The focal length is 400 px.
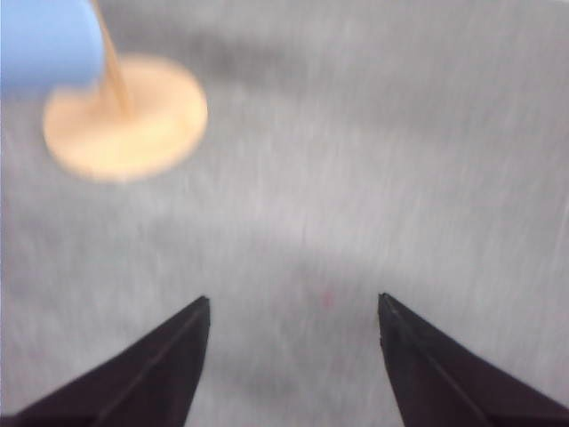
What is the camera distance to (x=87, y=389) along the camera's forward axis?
0.075 metres

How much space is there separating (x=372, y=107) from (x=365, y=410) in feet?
0.921

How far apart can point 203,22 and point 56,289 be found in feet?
1.115

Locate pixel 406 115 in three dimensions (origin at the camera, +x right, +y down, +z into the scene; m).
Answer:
(0.115, -0.098, 0.405)

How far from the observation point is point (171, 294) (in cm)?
29.6

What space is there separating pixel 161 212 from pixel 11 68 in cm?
14.1

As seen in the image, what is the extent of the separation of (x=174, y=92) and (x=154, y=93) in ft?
0.063

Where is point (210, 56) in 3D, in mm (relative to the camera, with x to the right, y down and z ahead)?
(-90, -171, 444)

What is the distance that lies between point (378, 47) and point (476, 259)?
270mm

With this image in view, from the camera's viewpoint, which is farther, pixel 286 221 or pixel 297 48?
pixel 297 48

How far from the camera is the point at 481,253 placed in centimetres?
32.4

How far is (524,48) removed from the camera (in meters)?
0.471

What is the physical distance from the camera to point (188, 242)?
32.0 cm

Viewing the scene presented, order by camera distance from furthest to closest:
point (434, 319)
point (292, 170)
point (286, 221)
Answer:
point (292, 170)
point (286, 221)
point (434, 319)

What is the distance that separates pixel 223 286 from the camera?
0.301 meters

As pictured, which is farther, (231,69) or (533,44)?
(533,44)

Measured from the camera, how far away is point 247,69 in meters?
0.434

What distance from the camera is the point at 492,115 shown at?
409 millimetres

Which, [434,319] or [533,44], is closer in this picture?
[434,319]

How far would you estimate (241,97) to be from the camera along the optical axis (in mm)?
411

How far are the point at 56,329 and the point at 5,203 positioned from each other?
0.127m

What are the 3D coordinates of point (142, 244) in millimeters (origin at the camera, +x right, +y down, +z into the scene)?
(-118, 25, 318)

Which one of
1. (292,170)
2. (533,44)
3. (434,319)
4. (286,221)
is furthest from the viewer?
(533,44)
